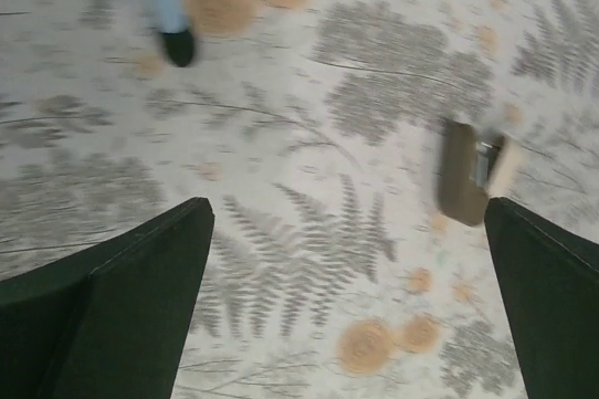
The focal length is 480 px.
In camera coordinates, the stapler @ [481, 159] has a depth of 31.4 centimetres.
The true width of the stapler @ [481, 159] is 4.8 centimetres.
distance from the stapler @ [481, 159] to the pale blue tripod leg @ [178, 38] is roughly 19.8 centimetres
